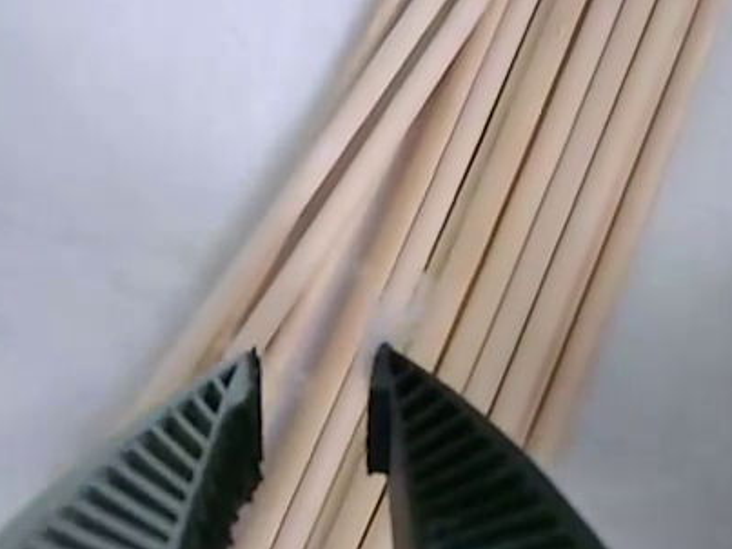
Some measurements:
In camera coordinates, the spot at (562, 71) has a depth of 16.0 cm.
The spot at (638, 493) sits 16.5 cm from the camera.
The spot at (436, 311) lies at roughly 15.7 cm from the camera.
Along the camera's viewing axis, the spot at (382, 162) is 15.6 cm out.
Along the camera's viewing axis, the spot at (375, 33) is 15.6 cm out.
